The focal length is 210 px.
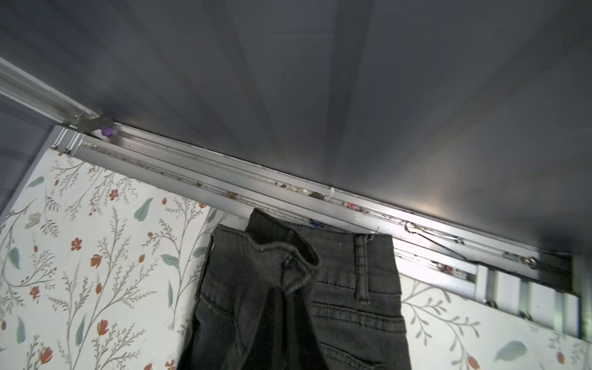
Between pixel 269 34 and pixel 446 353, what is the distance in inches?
11.14

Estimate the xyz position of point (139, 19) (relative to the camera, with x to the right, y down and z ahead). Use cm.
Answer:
(-7.8, -7.9, 10.8)

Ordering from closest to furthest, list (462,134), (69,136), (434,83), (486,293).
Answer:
1. (434,83)
2. (462,134)
3. (486,293)
4. (69,136)

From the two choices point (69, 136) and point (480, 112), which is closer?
point (480, 112)

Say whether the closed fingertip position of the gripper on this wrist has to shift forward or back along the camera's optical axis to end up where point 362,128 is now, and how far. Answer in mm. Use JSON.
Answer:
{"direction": "forward", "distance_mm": 36}

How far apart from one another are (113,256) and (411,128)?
35.6 cm

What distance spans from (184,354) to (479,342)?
0.29 m

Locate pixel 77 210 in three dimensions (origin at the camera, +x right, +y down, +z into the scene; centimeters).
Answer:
(-30.1, 3.8, 29.4)

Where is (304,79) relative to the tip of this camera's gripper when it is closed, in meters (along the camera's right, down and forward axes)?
(0.007, -0.101, 0.013)

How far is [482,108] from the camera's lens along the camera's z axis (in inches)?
3.47

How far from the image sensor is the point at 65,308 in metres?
0.26

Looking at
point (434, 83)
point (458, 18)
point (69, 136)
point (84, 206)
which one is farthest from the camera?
point (69, 136)

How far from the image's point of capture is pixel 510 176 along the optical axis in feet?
0.41

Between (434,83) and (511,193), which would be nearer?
(434,83)

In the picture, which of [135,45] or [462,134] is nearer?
[462,134]

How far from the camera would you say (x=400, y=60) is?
0.08m

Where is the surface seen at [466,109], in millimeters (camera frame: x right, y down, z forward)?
(78, -30, 91)

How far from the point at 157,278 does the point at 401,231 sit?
306 millimetres

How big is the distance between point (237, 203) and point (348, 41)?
22.8 centimetres

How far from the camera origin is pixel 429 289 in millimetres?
209

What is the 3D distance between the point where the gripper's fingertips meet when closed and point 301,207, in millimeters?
183

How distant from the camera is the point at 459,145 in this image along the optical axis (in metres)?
0.11

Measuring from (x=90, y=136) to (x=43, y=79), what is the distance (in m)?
0.09

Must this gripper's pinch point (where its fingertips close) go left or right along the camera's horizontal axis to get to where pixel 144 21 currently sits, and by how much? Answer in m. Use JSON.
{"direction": "left", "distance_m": 0.076}

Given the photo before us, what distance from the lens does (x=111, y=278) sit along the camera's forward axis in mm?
263

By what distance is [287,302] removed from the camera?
8.1 centimetres

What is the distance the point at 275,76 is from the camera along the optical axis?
0.11m
